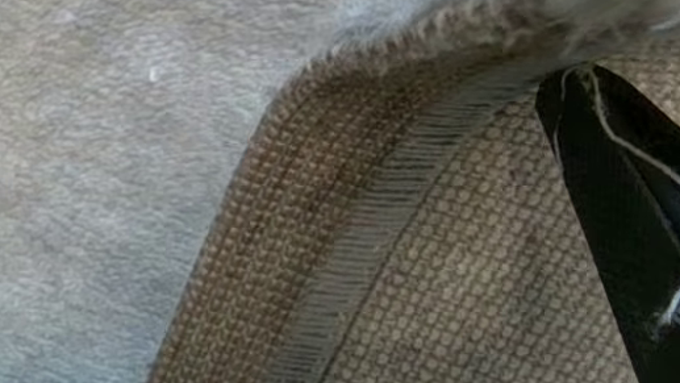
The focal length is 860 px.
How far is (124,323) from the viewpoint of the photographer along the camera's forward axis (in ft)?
1.18

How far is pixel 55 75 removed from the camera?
0.33 metres

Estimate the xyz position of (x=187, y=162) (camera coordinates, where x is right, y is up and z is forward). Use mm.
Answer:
(-62, 12, 341)

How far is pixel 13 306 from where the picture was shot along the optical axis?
360 mm

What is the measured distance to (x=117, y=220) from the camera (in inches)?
13.72

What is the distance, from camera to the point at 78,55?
1.087 ft

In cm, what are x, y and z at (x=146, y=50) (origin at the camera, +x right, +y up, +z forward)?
(-7.7, 5.6, 33.0)

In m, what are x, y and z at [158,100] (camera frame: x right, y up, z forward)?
(-0.073, 0.036, 0.335)

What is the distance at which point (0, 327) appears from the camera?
0.36 m

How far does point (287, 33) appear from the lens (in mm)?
329

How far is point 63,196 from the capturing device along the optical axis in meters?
0.35

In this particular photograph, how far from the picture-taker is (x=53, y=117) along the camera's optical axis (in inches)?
13.30
